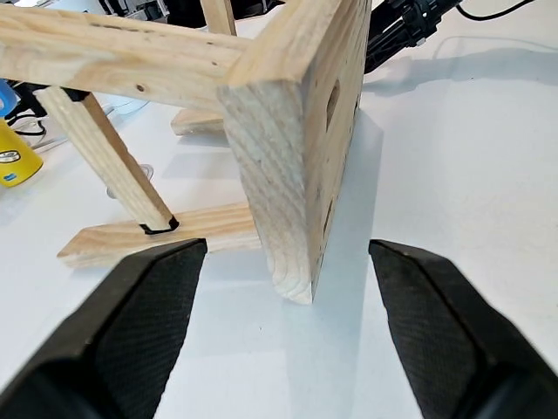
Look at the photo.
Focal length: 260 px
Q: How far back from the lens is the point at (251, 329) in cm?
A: 16.5 cm
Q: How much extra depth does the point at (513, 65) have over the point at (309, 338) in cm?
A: 12.2 cm
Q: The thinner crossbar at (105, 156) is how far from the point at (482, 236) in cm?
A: 23.1 cm
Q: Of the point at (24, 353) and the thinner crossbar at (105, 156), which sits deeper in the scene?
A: the point at (24, 353)
